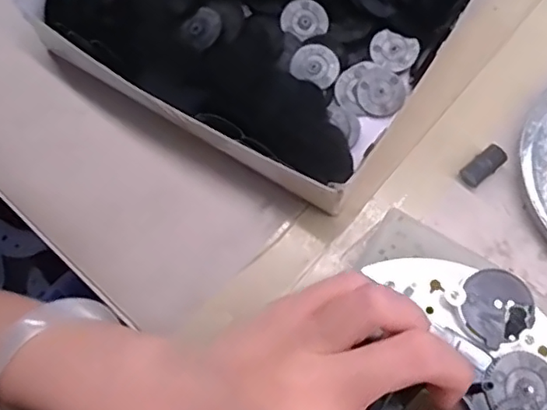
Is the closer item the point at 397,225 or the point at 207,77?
the point at 397,225

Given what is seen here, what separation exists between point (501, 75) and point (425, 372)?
204 millimetres

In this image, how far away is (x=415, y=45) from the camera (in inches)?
12.42

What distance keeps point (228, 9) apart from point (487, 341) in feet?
0.693

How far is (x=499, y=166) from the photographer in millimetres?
296

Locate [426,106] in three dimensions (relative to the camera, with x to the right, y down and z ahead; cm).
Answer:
(8.5, -5.5, 31.1)

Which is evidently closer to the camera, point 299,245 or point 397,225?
point 397,225

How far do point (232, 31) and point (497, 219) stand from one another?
0.562ft

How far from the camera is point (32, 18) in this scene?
0.318 meters

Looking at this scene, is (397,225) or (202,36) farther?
(202,36)

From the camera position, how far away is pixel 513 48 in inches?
12.67

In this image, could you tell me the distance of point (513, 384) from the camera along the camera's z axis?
217mm

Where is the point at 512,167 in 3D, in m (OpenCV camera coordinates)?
(0.127, -0.020, 0.300)

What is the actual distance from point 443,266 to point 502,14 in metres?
0.171

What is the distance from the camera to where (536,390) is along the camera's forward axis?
21.6cm

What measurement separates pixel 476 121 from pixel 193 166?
15.7 cm

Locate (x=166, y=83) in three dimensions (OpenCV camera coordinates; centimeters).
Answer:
(-5.6, -6.4, 29.6)

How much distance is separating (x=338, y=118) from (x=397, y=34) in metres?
0.060

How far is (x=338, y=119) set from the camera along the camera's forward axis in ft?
1.020

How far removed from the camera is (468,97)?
0.315m

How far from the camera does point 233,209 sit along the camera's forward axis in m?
0.302
